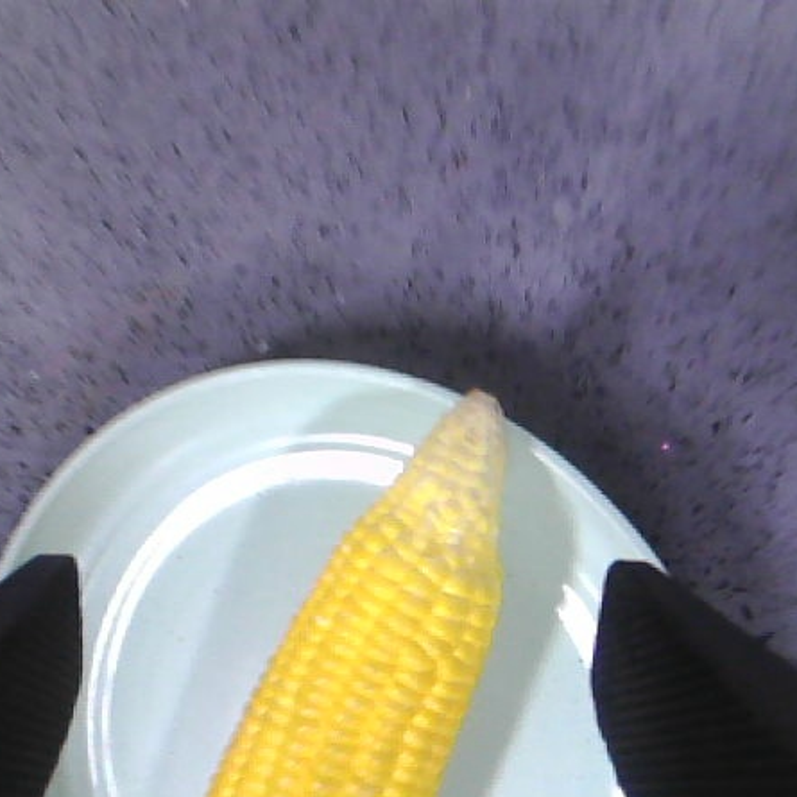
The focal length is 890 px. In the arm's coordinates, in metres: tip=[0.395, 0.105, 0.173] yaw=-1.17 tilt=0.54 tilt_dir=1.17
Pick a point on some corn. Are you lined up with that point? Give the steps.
Corn: at (332, 771)
Spot straight below the gripper: (458, 560)
Gap right in the image ~ -0.023 m
Gap up in the image ~ -0.042 m
Image right, in the arm's axes = (cos(yaw), sin(yaw)) = (cos(-1.17), sin(-1.17)) = (0.390, -0.921)
Image up, in the arm's axes = (-sin(yaw), cos(yaw)) = (0.921, 0.390)
Move = gap right * image right + gap up * image up = -0.023 * (0.390, -0.921) + (-0.042) * (0.921, 0.390) = (-0.048, 0.005) m
New position = tip + move = (0.395, 0.105) + (-0.048, 0.005) = (0.347, 0.110) m
Length of the move = sqrt((-0.048)**2 + 0.005**2) = 0.048 m
Lined up (within 0.02 m)? 0.048 >= 0.02, so no
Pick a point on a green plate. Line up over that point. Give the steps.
Green plate: at (205, 509)
Spot straight below the gripper: (458, 560)
Gap right in the image ~ -0.078 m
Gap up in the image ~ 0.003 m
Image right, in the arm's axes = (cos(yaw), sin(yaw)) = (cos(-1.17), sin(-1.17)) = (0.390, -0.921)
Image up, in the arm's axes = (-sin(yaw), cos(yaw)) = (0.921, 0.390)
Move = gap right * image right + gap up * image up = -0.078 * (0.390, -0.921) + 0.003 * (0.921, 0.390) = (-0.028, 0.073) m
New position = tip + move = (0.395, 0.105) + (-0.028, 0.073) = (0.367, 0.178) m
Length of the move = sqrt((-0.028)**2 + 0.073**2) = 0.078 m
Lined up already (within 0.02 m)? 0.078 >= 0.02, so no
